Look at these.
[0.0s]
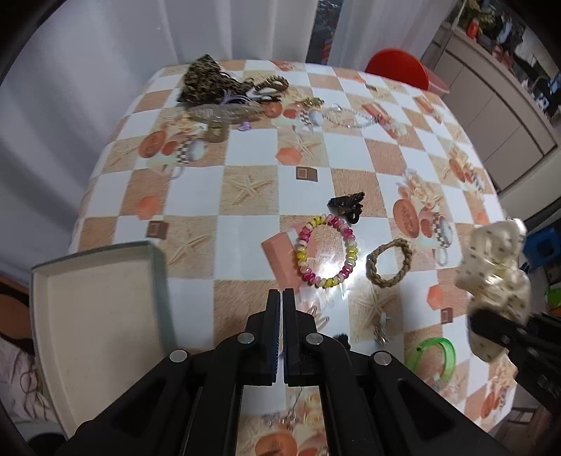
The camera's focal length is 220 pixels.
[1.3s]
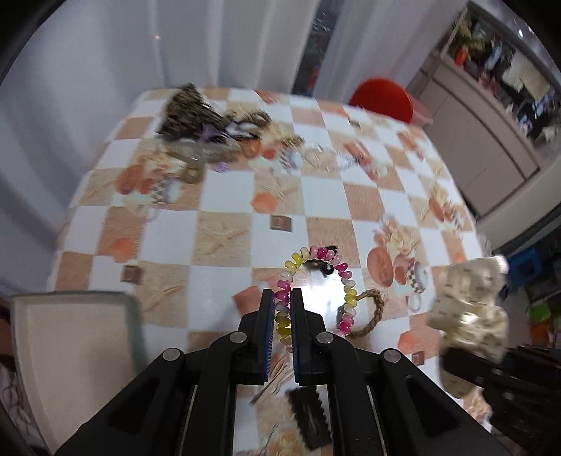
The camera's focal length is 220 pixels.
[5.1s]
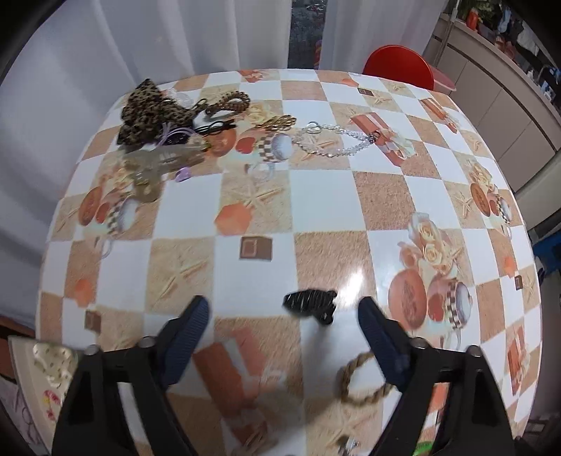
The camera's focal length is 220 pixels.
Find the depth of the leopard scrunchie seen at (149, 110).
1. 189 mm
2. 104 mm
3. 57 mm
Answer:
1
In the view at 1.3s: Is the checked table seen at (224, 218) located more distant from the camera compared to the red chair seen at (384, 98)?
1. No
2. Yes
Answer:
1
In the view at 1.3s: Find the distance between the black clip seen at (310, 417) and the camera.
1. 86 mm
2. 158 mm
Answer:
2
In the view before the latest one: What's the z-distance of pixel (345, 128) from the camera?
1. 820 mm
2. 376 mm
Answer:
2
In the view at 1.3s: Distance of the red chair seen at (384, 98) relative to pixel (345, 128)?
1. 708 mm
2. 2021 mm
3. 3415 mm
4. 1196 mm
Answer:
1
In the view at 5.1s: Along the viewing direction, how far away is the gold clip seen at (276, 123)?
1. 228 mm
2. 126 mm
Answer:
1
